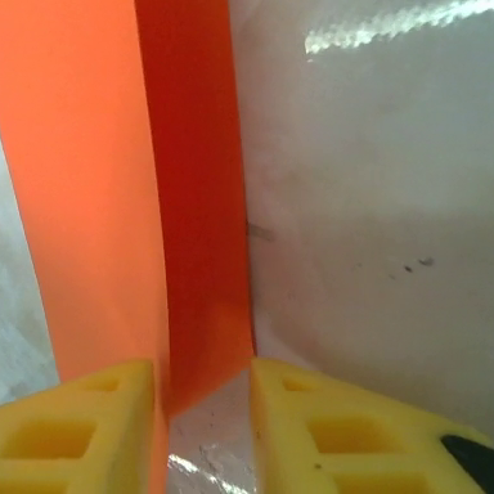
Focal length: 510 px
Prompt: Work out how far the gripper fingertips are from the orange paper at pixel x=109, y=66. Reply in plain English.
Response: The orange paper at pixel x=109, y=66 sits 6.0 cm from the gripper's fingertips.

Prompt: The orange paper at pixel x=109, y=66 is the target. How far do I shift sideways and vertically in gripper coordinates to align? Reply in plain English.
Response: Aligning the claw with the orange paper at pixel x=109, y=66 in the gripper's frame takes 1.7 cm to the left and 5.3 cm up.

